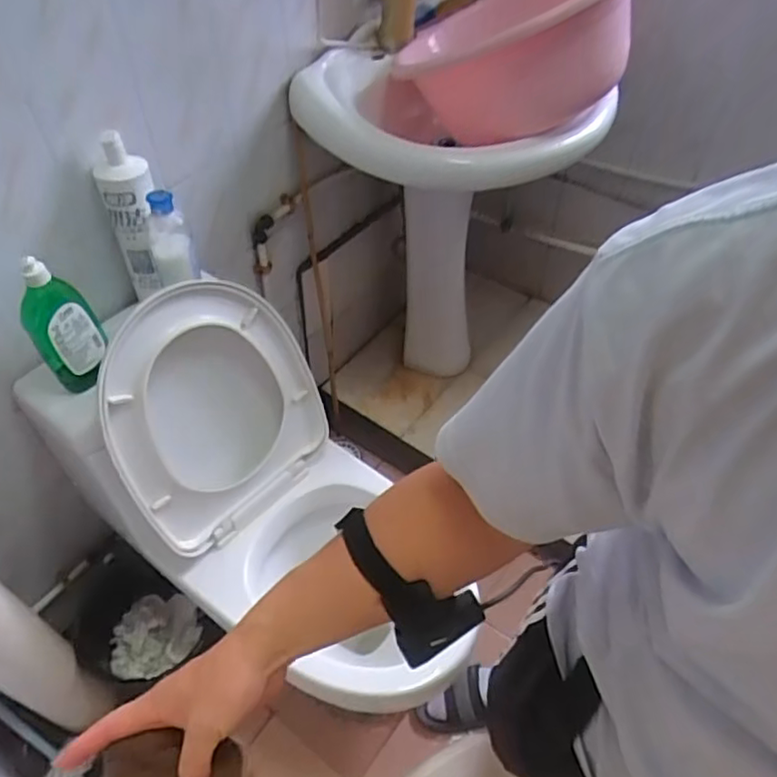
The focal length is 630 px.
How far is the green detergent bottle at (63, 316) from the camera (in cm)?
86.2
